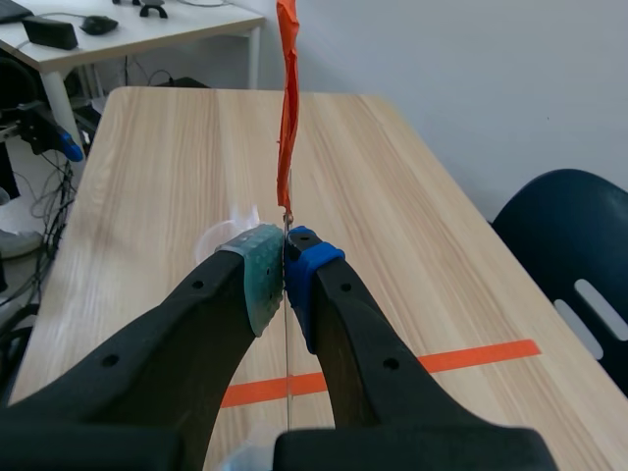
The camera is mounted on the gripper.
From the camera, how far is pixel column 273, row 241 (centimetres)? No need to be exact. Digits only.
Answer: 12
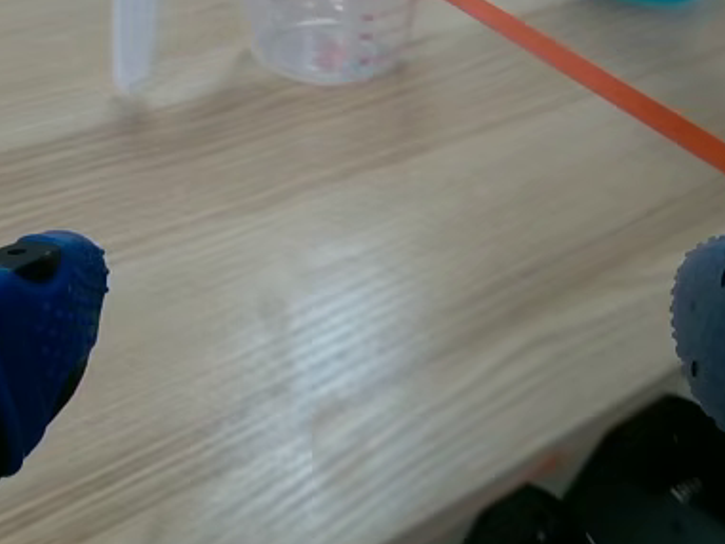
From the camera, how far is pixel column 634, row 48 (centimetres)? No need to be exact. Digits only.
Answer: 38
